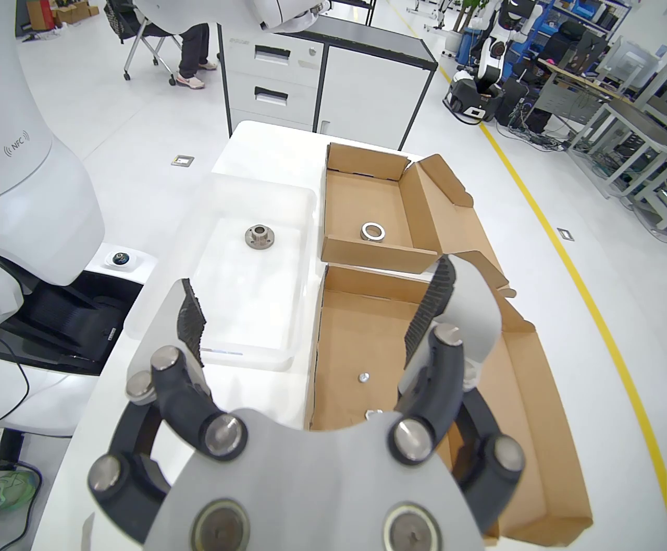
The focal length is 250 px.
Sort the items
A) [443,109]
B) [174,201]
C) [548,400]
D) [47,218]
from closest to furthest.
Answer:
[47,218], [548,400], [174,201], [443,109]

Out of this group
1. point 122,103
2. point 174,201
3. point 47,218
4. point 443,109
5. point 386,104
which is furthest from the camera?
point 443,109

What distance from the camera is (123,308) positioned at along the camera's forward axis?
33.07 inches

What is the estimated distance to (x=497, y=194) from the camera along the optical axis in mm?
2076

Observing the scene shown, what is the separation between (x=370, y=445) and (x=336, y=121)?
1115 mm

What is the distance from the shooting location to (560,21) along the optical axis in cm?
332.0

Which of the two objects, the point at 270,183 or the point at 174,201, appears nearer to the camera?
the point at 270,183

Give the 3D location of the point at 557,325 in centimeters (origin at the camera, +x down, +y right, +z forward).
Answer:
(34.8, 142.0, 138.0)

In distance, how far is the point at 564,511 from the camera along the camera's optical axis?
12.33 inches

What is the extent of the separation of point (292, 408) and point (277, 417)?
0.022m

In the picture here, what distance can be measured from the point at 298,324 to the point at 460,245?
0.419 meters

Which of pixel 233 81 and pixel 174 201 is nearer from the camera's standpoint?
pixel 233 81

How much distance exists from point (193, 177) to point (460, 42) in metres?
5.203

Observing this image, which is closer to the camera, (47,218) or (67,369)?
(47,218)

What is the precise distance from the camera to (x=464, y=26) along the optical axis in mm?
3850

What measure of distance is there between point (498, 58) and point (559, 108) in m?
1.079

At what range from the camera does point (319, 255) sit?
489 millimetres

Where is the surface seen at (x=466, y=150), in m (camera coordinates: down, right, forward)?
(-1.198, 1.514, 2.468)

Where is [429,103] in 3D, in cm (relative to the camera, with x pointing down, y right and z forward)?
(-206.6, 139.5, 303.1)

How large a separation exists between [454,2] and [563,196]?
15.593 ft

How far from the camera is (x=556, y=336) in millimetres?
1339

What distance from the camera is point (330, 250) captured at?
17.83 inches

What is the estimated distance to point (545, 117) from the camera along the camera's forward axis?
10.053ft
